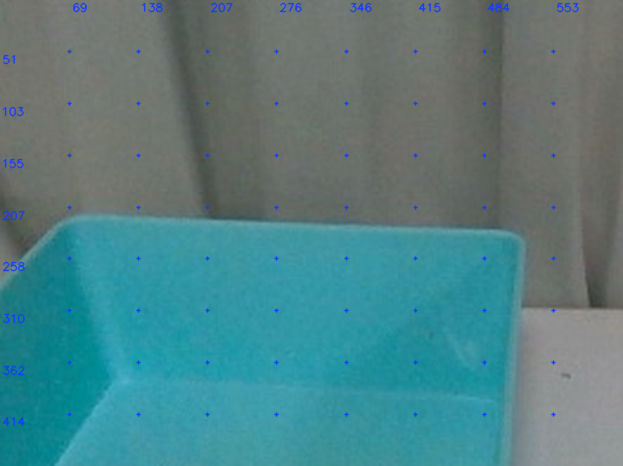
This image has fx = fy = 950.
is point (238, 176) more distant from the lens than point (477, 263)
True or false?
true
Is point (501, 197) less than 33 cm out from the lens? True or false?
false
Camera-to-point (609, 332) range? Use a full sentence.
Seen from the camera, point (609, 332) lies at a depth of 56 cm.
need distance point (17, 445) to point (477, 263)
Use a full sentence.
The Euclidean distance from point (17, 445) to point (477, 263) measures 24 cm.
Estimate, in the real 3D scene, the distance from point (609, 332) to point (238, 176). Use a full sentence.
Point (238, 176) lies at a distance from point (609, 332) of about 25 cm.
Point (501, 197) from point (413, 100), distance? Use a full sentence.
The straight-line distance between point (501, 197) and point (413, 100) is 8 cm.
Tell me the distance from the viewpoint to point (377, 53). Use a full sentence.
Measured from the camera, point (377, 53) is 52 cm away.
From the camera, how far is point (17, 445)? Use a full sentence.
The camera's distance to point (17, 445) comes out to 47 cm.
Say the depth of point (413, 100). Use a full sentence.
The camera's distance to point (413, 100) comes out to 53 cm.
